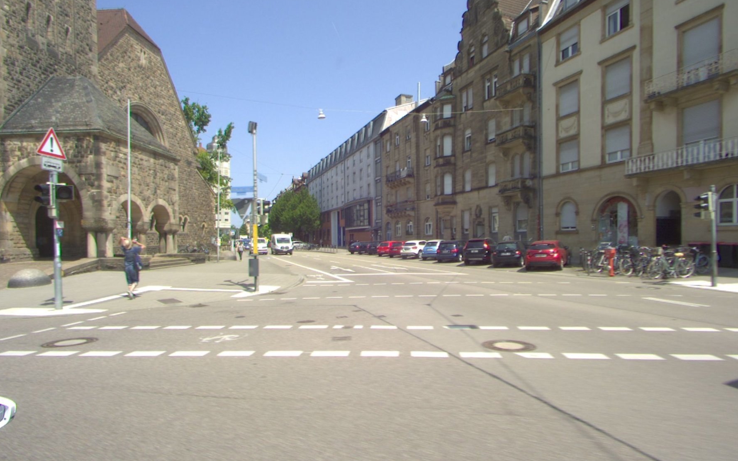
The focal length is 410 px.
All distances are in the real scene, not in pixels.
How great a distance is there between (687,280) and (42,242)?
102ft

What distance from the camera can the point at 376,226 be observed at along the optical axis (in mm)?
60217

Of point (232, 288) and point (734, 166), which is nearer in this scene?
point (232, 288)

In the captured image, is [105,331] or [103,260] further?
[103,260]

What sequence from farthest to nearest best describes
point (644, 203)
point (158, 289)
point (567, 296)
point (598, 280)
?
point (644, 203) → point (598, 280) → point (158, 289) → point (567, 296)

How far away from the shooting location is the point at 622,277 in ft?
56.0

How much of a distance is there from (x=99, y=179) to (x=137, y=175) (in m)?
2.89

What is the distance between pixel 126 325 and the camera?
848 centimetres

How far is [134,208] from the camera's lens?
23.5 m

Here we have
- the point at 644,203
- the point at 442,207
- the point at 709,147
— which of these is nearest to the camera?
the point at 709,147

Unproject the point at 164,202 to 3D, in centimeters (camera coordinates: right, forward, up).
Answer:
(-1276, 2574, 169)

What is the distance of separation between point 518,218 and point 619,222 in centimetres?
841

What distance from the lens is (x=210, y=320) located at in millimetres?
8950

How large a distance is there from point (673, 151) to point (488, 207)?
1514 cm

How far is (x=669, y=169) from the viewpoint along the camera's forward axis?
20393 millimetres

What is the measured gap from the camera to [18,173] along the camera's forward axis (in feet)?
68.7

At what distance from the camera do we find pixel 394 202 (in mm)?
49309

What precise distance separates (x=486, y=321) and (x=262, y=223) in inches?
371

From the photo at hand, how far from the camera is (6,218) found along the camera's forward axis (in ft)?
69.6

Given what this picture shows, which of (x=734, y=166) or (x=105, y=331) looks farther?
(x=734, y=166)

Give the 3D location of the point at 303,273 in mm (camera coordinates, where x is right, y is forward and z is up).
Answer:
(-3526, 22189, -2268)

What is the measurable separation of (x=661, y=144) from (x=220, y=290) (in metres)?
22.2

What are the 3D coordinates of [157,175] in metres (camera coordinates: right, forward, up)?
(-12.82, 25.11, 3.21)
